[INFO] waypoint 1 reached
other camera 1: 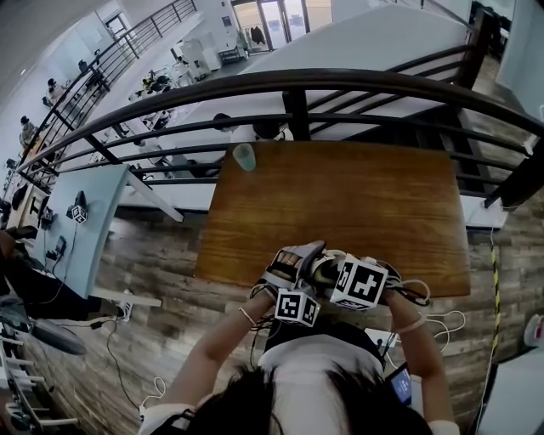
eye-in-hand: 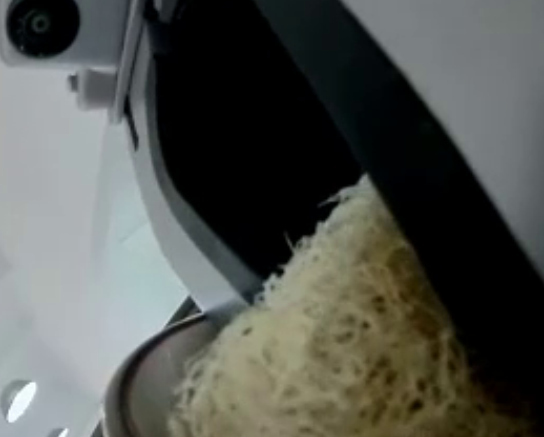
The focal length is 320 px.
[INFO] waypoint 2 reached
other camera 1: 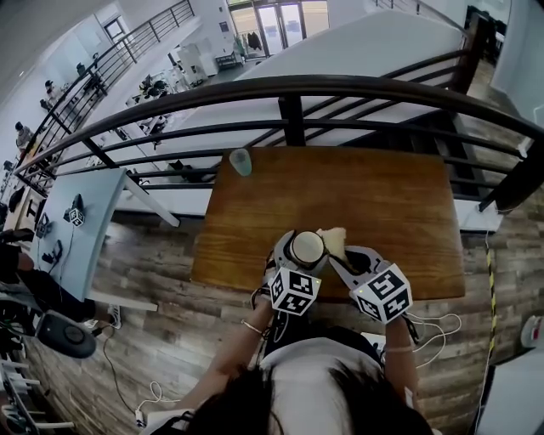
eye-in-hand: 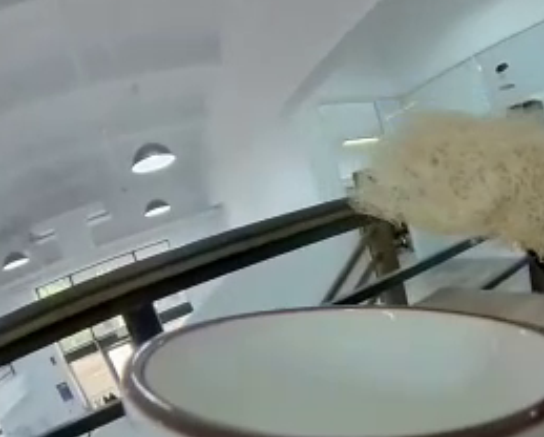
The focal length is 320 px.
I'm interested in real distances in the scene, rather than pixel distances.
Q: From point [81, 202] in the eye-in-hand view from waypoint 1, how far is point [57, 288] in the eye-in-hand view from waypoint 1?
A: Measured point to point, point [81, 202] in the eye-in-hand view from waypoint 1 and point [57, 288] in the eye-in-hand view from waypoint 1 are 1.4 m apart.
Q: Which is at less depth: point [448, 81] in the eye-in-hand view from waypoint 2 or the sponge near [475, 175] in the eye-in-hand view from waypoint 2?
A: Comparing how far point [448, 81] in the eye-in-hand view from waypoint 2 and the sponge near [475, 175] in the eye-in-hand view from waypoint 2 are from the camera, the nearer is the sponge near [475, 175] in the eye-in-hand view from waypoint 2.
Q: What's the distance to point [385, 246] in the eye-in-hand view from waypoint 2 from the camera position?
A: Point [385, 246] in the eye-in-hand view from waypoint 2 sits 2.4 m from the camera.
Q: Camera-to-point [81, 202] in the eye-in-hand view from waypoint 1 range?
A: The camera is separated from point [81, 202] in the eye-in-hand view from waypoint 1 by 2.5 m.
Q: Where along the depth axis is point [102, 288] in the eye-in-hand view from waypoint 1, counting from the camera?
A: The depth of point [102, 288] in the eye-in-hand view from waypoint 1 is 3.3 m.
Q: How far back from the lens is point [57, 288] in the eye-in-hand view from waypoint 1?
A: The camera is separated from point [57, 288] in the eye-in-hand view from waypoint 1 by 3.3 m.
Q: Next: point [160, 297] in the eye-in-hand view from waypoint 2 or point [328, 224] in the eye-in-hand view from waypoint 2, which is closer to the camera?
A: Of the two, point [160, 297] in the eye-in-hand view from waypoint 2 and point [328, 224] in the eye-in-hand view from waypoint 2, the one nearest the camera is point [160, 297] in the eye-in-hand view from waypoint 2.
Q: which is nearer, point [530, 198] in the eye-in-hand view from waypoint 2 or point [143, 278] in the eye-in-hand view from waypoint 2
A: In the comparison between point [530, 198] in the eye-in-hand view from waypoint 2 and point [143, 278] in the eye-in-hand view from waypoint 2, the closer to the camera is point [530, 198] in the eye-in-hand view from waypoint 2.
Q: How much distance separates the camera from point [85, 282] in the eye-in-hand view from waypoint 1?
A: By my estimate, point [85, 282] in the eye-in-hand view from waypoint 1 is 3.2 m from the camera.
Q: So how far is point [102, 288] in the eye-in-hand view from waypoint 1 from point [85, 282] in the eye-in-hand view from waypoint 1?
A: The segment joining point [102, 288] in the eye-in-hand view from waypoint 1 and point [85, 282] in the eye-in-hand view from waypoint 1 has a length of 0.2 m.
